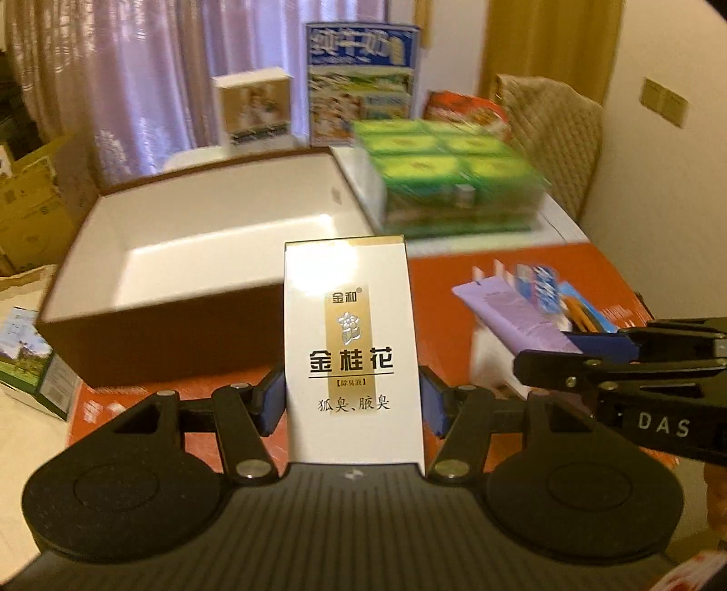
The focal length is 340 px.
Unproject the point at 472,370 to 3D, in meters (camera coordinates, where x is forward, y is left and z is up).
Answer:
(0.321, -0.119, -0.082)

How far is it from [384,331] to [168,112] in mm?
1675

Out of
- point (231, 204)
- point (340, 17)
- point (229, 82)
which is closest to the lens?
point (231, 204)

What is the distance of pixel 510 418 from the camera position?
0.279 ft

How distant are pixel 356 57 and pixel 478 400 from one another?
670mm

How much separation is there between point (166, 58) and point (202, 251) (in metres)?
1.31

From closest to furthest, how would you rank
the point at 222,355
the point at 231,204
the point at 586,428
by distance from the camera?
the point at 586,428 → the point at 222,355 → the point at 231,204

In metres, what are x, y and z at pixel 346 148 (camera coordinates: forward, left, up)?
(0.694, 0.018, 0.305)

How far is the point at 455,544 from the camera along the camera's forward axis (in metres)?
0.04

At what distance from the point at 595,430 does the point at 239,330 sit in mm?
271

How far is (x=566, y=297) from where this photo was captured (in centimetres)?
34.2

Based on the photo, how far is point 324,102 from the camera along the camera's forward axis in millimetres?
621

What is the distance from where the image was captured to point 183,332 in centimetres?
26.4

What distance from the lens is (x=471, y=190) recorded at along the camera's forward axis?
0.43 m

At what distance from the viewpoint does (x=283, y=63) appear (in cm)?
124.2

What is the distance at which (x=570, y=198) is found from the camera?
2.951 ft

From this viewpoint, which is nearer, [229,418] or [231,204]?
[229,418]

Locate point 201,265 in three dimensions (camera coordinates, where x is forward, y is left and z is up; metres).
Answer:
(0.432, 0.210, 0.031)

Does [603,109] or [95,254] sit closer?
[95,254]

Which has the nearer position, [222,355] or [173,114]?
[222,355]

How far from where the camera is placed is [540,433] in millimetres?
67

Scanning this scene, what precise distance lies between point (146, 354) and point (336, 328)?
0.23 m

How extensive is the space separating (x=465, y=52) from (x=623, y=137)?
1.837 ft
